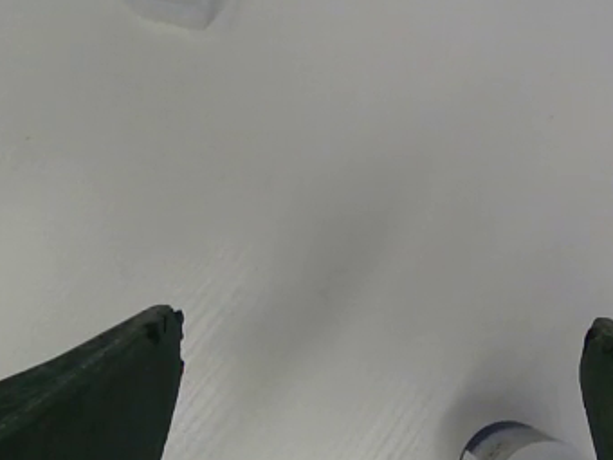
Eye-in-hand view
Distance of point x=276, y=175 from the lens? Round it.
I'd estimate 35 cm.

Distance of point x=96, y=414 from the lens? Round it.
I'd estimate 11 cm.

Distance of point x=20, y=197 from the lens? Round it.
I'd estimate 35 cm.

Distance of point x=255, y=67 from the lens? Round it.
I'd estimate 36 cm.

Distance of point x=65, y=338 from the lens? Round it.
I'd estimate 34 cm.

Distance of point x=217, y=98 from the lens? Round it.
I'd estimate 36 cm.

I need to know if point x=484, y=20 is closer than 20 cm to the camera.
No

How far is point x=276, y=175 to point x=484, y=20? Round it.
Looks like 14 cm.

